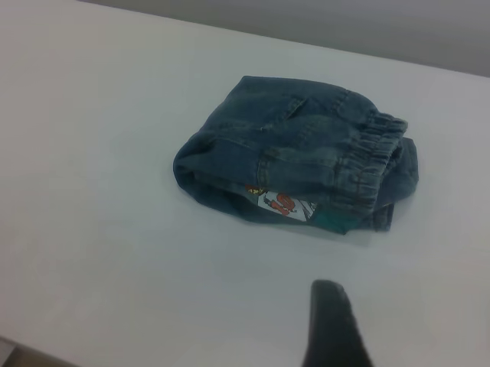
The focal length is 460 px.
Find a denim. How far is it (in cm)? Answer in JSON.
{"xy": [292, 151], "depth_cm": 48.8}
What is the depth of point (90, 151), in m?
0.608
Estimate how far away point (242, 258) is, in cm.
49.8
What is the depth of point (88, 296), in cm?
47.0
